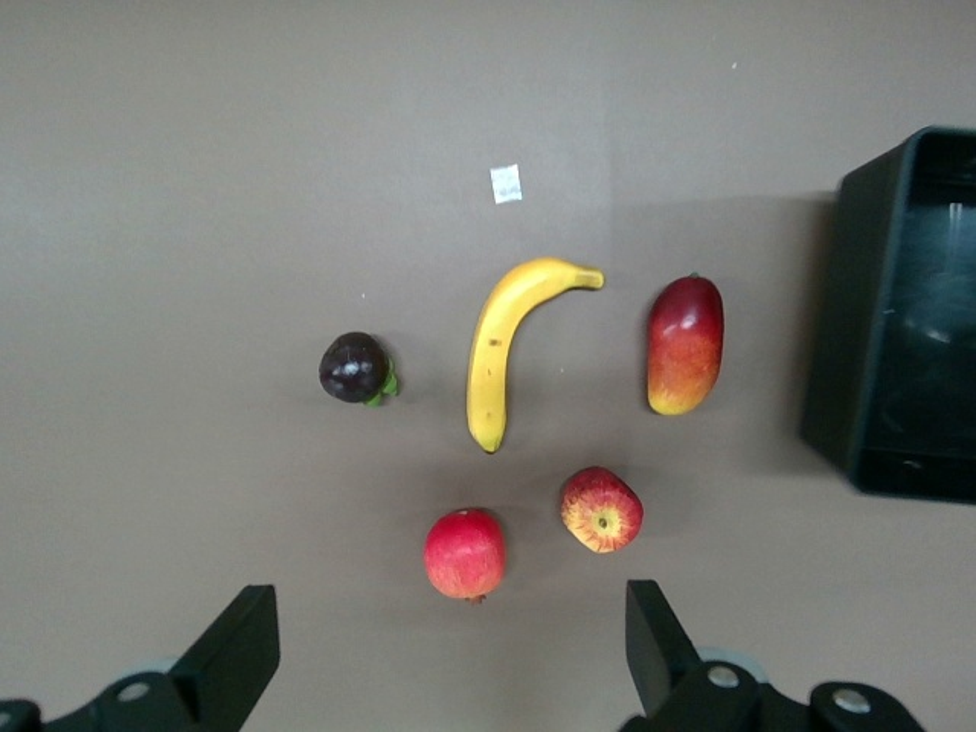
**Question:** Splitting the photo into two halves along a vertical line through the gripper, is the red apple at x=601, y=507 found in the right or left part?
A: right
B: left
**Answer:** A: right

**Question:** If you scatter-plot the objects' pixel coordinates on matplotlib's default y-up axes without inverting them, which of the red apple or the banana is plotted higher?
A: the banana
B: the red apple
**Answer:** B: the red apple

